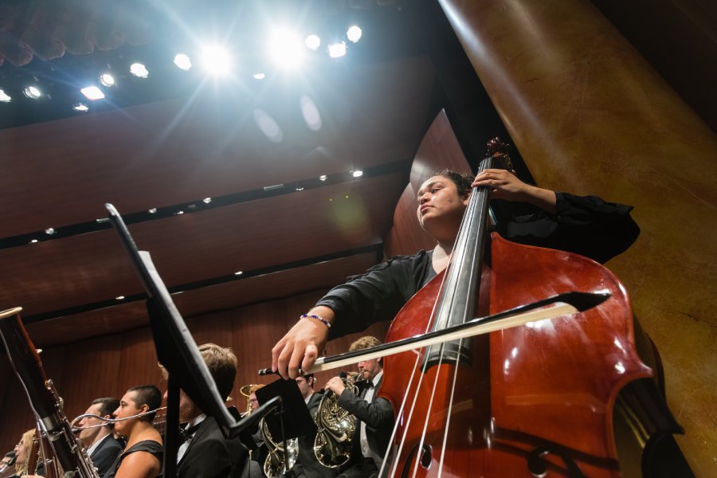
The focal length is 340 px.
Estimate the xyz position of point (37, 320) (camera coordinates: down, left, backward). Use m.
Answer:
(1.48, 5.81, -6.22)

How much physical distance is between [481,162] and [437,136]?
1972 mm

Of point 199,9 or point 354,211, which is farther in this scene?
point 354,211

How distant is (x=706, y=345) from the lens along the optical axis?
0.98 meters

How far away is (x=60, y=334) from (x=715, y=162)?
954cm

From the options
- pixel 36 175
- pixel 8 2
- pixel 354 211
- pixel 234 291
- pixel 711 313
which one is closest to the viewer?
pixel 711 313

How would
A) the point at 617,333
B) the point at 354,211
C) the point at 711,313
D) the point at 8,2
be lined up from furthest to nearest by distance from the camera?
the point at 354,211 > the point at 8,2 > the point at 711,313 > the point at 617,333

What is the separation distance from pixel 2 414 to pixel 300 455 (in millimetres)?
8433

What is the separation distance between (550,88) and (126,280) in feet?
21.5

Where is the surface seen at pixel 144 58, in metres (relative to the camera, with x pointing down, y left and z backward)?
(-1.53, 1.81, -2.91)

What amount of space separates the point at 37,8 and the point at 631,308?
3946 millimetres

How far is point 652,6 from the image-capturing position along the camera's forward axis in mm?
1412

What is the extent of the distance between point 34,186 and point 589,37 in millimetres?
5069

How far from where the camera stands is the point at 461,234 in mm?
1099

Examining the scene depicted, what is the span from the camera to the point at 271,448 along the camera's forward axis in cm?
277

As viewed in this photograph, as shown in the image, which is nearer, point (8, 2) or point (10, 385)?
point (8, 2)

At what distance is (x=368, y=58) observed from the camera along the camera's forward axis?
3.27 metres

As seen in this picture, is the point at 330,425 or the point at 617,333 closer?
the point at 617,333

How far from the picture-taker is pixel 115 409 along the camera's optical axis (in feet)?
12.5

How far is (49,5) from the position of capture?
8.44 ft

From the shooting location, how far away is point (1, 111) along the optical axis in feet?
9.75

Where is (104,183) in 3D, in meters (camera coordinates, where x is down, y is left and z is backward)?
(-0.64, 2.92, -3.95)

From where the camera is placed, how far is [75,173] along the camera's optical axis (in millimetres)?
3713
